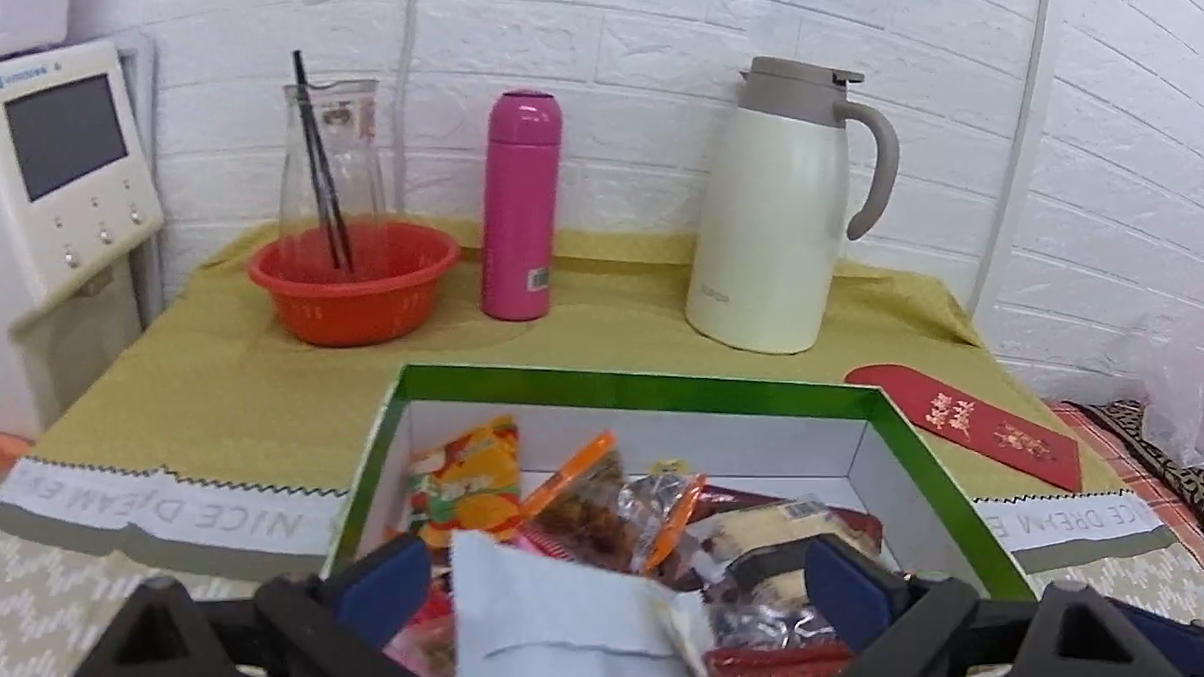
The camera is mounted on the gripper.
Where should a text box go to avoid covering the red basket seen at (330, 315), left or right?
Right
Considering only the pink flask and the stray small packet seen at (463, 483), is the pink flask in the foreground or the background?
The background
